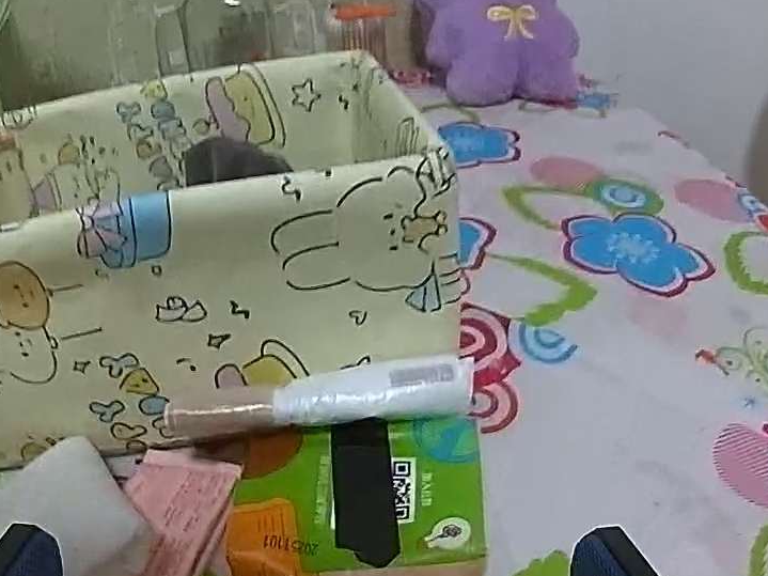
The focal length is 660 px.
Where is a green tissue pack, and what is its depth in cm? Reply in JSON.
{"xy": [373, 506], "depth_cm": 17.8}
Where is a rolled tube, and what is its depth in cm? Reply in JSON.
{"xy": [320, 402], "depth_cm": 19.3}
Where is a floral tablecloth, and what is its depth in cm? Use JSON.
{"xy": [693, 473], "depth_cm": 19.2}
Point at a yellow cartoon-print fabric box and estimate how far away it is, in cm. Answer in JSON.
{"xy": [169, 279], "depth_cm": 18.8}
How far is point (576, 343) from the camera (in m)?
0.25
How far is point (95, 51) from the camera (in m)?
0.60
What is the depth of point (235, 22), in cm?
47.1
